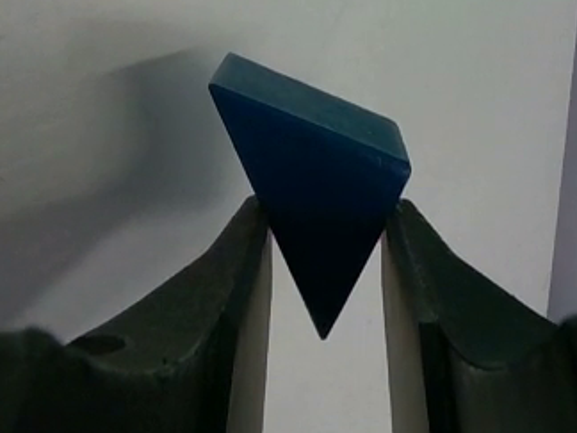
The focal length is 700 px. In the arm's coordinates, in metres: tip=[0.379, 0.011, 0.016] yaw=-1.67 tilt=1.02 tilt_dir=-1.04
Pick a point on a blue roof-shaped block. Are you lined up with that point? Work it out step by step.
Blue roof-shaped block: pixel (310, 159)
Spot straight below the gripper: (223, 158)
Gap right in the image ≈ -0.017 m, after correcting for the viewing angle (in raw pixels, the point is right of the landing spot)
Gap up in the image ≈ 0.016 m
Image right, in the arm's axes = (cos(yaw), sin(yaw)) = (cos(-1.67), sin(-1.67)) = (-0.099, -0.995)
Image up, in the arm's axes = (-sin(yaw), cos(yaw)) = (0.995, -0.099)
Move = gap right × image right + gap up × image up = -0.017 × (-0.099, -0.995) + 0.016 × (0.995, -0.099) = (0.018, 0.015) m
Target = tip + move = (0.379, 0.011) + (0.018, 0.015) = (0.397, 0.026) m
Distance to move = √(0.018² + 0.015²) = 0.023 m
Lined up (within 0.02 m)? 0.023 ≥ 0.02, so no
